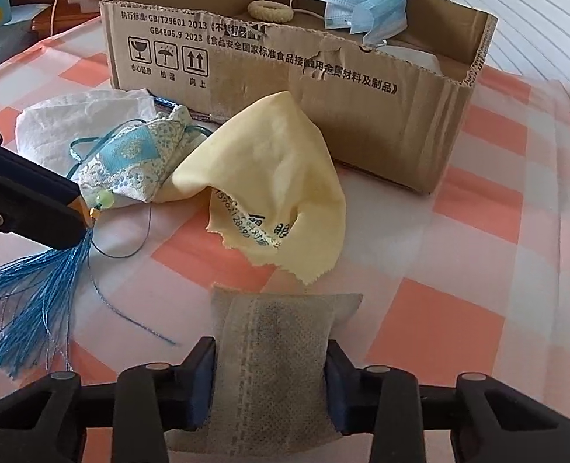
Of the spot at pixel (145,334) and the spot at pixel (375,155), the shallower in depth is the spot at pixel (145,334).
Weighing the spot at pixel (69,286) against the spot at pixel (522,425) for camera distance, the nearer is the spot at pixel (522,425).
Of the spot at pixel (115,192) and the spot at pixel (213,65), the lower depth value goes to the spot at pixel (115,192).
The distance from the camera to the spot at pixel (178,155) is 230 mm.
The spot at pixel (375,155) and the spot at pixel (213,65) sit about 115 mm from each other.
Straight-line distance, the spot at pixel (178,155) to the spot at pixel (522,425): 207 mm.
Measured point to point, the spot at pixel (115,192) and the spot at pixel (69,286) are 56 mm apart.
